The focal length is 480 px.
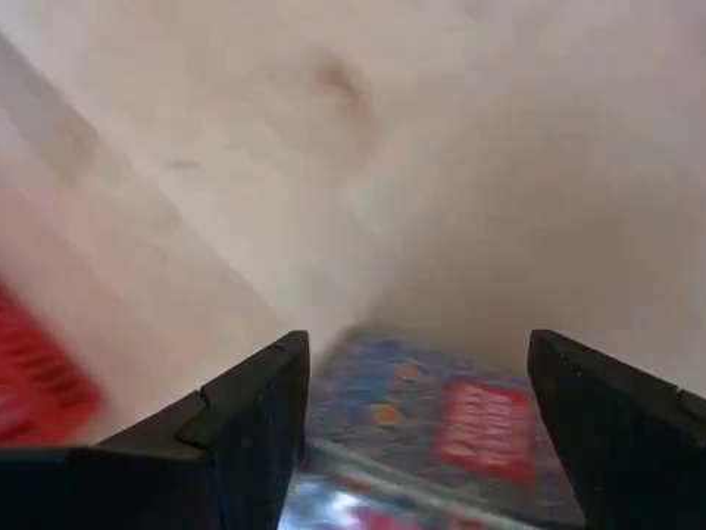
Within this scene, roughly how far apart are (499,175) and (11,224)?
18.7cm

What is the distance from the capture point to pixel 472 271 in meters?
0.142

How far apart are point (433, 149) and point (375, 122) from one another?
0.019 metres

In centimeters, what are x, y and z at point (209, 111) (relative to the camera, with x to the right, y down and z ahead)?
(-4.6, -4.9, 15.5)

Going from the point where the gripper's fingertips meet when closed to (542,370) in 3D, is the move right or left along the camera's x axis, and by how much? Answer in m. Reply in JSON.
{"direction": "right", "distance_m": 0.025}

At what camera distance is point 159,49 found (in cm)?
15.5

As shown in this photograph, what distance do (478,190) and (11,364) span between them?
0.193 m

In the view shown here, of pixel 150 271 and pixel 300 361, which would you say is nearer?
pixel 300 361

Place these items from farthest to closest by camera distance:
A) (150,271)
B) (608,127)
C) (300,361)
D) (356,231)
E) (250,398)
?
1. (150,271)
2. (356,231)
3. (608,127)
4. (300,361)
5. (250,398)

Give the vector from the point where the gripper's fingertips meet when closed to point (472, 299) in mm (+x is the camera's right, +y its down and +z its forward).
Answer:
(21, -9, 35)

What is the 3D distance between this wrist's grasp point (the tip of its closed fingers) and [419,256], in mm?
43

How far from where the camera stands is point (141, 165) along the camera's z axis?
168 mm

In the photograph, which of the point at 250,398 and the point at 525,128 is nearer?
the point at 250,398

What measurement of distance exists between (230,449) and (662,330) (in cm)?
12.2

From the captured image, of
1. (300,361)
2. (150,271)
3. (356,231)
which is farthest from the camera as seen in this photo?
(150,271)

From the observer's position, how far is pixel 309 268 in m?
0.158

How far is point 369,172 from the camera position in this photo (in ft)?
0.471

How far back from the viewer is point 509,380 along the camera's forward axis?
0.458 feet

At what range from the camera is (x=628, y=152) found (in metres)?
0.121

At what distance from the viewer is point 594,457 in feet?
0.258

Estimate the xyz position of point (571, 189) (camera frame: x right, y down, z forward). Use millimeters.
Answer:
(60, -21, 127)

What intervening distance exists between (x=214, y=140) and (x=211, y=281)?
4.9cm

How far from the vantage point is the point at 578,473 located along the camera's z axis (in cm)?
8.4

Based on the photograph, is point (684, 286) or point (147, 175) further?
point (147, 175)

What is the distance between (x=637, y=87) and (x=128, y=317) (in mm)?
185

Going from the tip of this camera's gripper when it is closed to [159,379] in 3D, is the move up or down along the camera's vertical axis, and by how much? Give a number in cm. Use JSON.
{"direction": "down", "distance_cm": 2.6}

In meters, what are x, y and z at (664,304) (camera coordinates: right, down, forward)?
(0.086, 0.011, 0.127)
